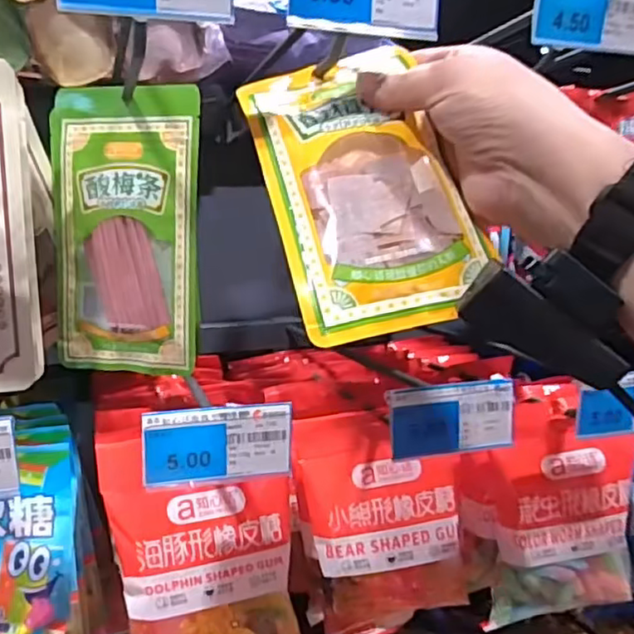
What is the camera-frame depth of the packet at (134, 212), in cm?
42.3
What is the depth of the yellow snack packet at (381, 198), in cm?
32.5
